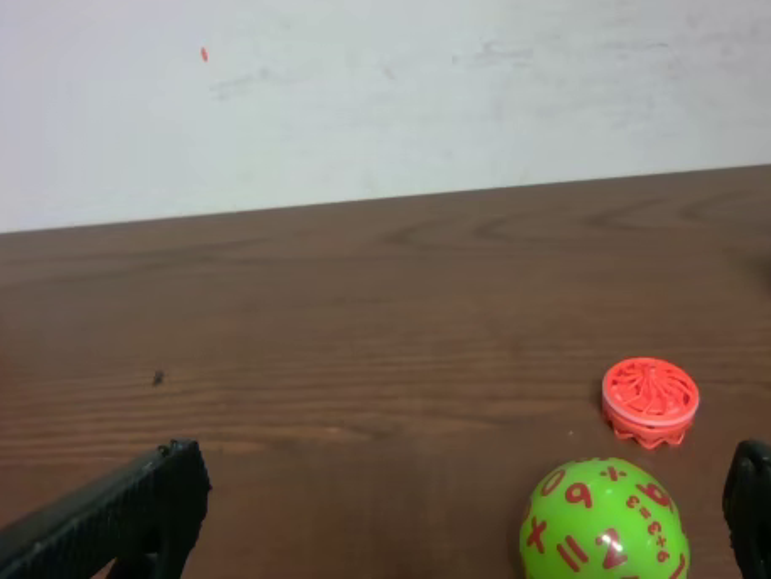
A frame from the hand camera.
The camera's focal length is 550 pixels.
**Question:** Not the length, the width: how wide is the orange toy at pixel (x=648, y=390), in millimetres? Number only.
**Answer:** 49

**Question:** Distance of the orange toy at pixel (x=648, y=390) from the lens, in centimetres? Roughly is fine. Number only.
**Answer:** 30

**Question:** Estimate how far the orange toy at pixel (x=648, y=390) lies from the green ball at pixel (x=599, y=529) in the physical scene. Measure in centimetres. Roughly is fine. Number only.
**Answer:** 12

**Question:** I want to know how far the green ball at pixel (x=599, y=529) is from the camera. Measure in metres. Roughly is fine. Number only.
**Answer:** 0.20

